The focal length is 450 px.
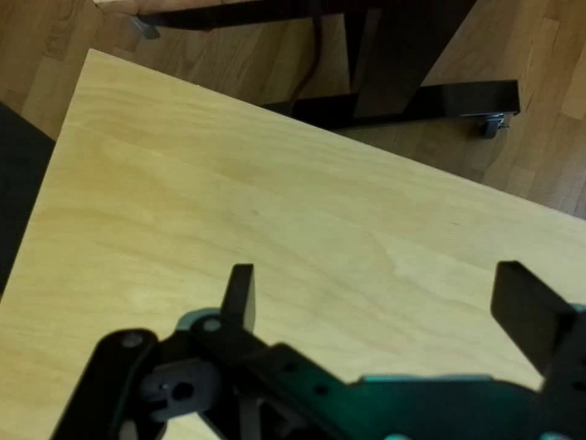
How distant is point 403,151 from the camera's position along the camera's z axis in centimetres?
101.4

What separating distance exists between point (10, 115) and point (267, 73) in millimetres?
644

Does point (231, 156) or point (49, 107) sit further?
point (49, 107)

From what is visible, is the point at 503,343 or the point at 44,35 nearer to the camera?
the point at 503,343

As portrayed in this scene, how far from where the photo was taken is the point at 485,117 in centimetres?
92.7

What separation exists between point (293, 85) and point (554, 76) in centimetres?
57.5

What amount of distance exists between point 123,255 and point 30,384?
0.434 ft

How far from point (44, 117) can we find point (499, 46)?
107.6cm

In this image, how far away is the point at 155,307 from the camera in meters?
0.36

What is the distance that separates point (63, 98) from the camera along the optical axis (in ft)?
3.57

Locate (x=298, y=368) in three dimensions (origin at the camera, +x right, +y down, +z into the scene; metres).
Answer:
(0.001, 0.030, 0.091)

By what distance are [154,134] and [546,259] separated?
31.9 cm

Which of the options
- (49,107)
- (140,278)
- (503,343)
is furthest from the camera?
(49,107)

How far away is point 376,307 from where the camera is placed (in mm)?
347

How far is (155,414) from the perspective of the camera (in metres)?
0.11

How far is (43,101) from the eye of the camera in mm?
1093

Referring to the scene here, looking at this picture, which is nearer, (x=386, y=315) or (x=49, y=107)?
(x=386, y=315)

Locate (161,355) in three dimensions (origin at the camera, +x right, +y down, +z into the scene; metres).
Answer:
(-0.032, 0.033, 0.109)

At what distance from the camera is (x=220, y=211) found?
357mm

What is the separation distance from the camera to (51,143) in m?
1.10

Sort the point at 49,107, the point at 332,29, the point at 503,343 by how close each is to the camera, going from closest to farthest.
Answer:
the point at 503,343
the point at 332,29
the point at 49,107

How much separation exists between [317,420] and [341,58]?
40.08 inches

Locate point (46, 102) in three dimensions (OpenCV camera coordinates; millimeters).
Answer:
(-599, -285, 1092)
